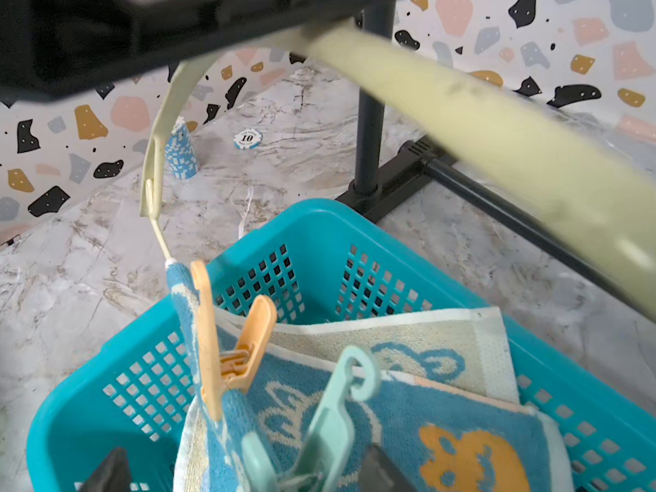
measured depth of pixel (100, 397) ... 23 cm.
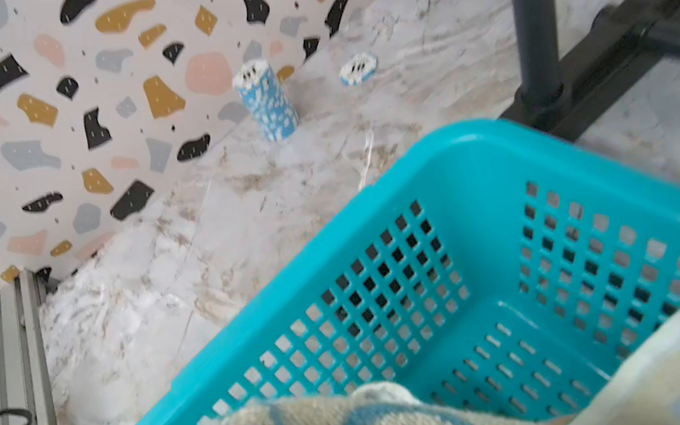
measured depth of pixel (441, 78) ... 44 cm.
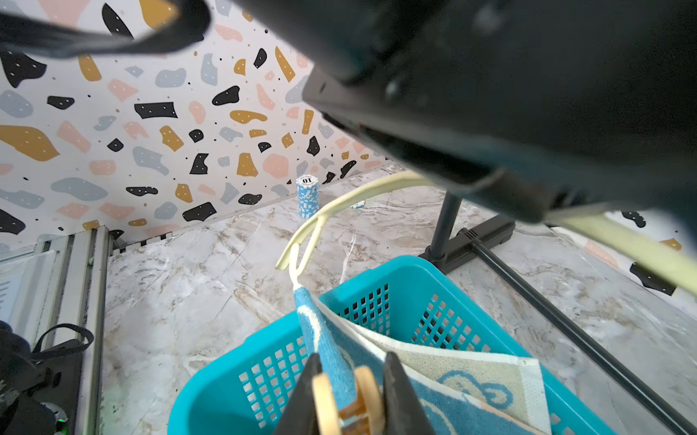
measured depth of the teal basket near (223, 362) ... 23 cm.
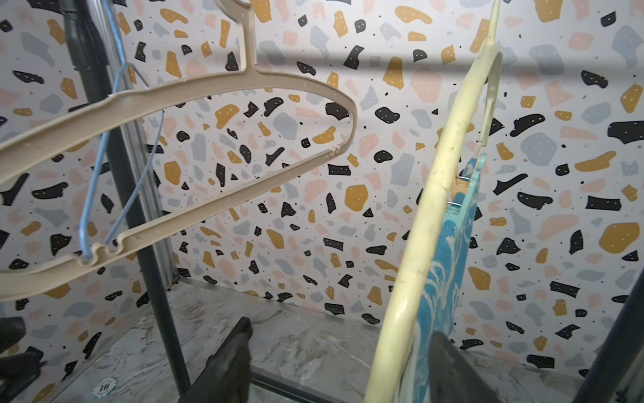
measured depth of pixel (339, 117) ... 58 cm.
